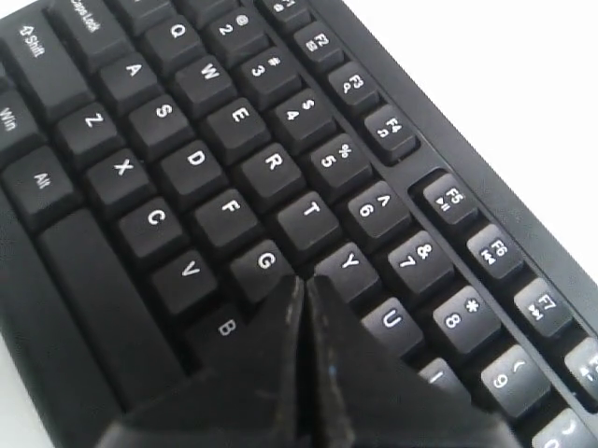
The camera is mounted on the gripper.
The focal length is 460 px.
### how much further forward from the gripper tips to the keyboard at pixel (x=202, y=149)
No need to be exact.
about 36 millimetres

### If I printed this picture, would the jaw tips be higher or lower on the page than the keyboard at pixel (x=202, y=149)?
lower

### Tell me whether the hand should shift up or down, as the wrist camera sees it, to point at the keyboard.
up

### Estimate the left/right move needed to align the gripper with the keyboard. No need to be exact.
30 millimetres to the left

